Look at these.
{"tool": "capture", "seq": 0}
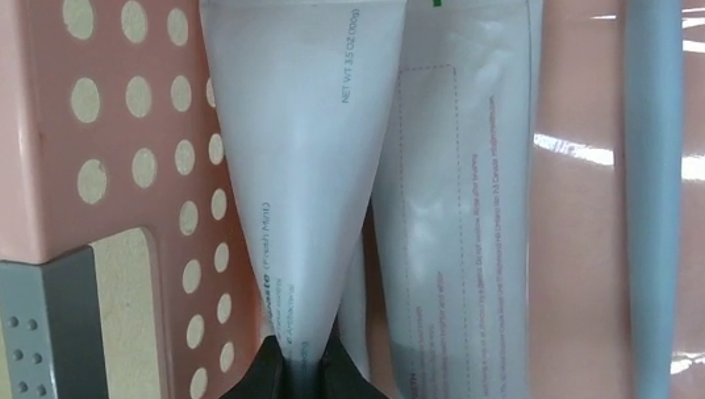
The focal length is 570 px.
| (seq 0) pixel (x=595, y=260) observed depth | 15.1 cm |
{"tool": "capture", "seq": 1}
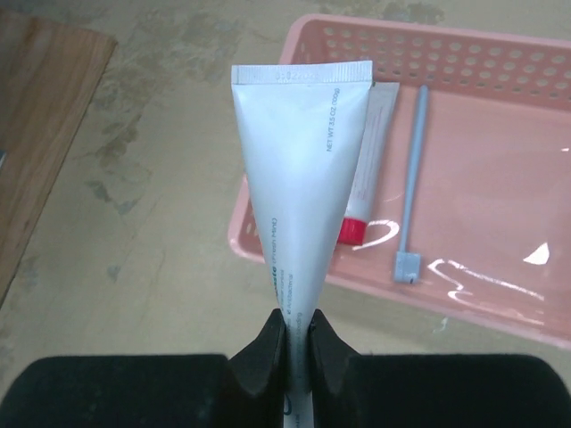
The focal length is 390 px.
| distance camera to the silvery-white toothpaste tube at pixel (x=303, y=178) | 11.8 cm |
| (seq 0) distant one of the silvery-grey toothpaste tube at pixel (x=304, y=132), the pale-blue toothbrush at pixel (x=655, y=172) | the pale-blue toothbrush |
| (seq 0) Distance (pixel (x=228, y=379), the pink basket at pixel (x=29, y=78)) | 10.2 cm |
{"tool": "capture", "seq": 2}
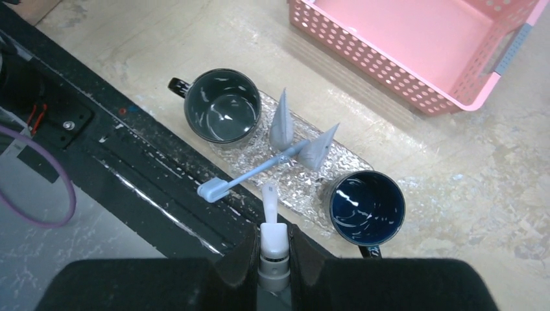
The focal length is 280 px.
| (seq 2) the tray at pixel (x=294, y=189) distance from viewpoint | 41.7 cm |
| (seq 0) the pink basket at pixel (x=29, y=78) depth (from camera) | 8.5 cm |
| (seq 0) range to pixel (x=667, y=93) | 13.2 cm |
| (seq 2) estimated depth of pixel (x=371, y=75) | 42.2 cm |
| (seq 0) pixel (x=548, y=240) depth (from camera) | 15.2 cm |
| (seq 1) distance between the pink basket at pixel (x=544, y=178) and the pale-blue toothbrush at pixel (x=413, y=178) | 11.2 cm |
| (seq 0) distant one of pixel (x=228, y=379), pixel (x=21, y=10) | pixel (x=228, y=379) |
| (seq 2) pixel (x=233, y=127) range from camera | 40.6 cm |
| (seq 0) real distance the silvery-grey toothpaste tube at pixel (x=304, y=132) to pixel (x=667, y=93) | 8.2 cm |
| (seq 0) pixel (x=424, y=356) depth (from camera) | 14.7 cm |
